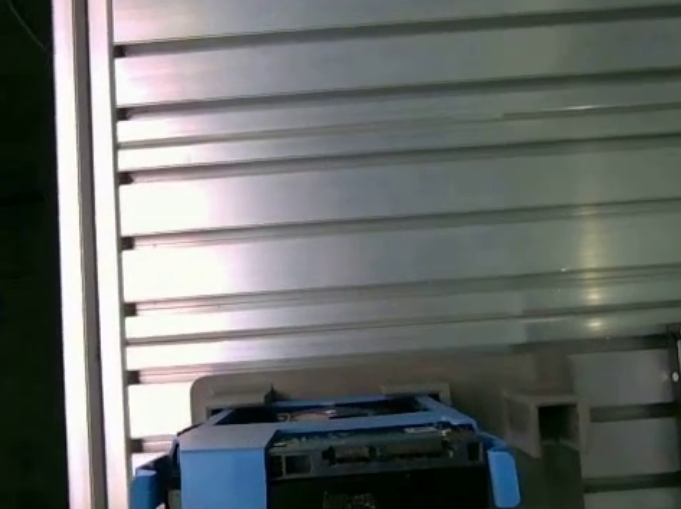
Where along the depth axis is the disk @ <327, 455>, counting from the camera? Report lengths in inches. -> Close to 6.8 in.
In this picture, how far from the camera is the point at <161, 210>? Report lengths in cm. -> It's 33.8 cm away.
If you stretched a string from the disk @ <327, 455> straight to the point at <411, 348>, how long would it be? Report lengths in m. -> Close to 0.164 m.
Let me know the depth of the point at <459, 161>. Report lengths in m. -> I'd estimate 0.345 m.
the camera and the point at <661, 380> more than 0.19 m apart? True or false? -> true
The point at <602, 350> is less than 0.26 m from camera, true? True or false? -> false
